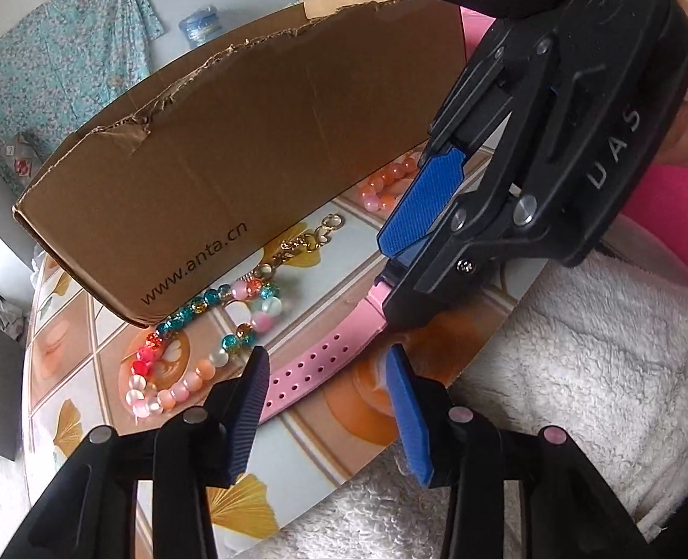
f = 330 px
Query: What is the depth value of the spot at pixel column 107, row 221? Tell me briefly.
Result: That's 12.9 cm.
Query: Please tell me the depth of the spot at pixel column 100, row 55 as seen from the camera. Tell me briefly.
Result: Roughly 119.8 cm.
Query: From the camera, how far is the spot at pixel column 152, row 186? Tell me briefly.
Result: Close to 13.5 cm.
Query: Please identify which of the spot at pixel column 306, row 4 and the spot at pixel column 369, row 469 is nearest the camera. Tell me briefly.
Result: That's the spot at pixel column 369, row 469.
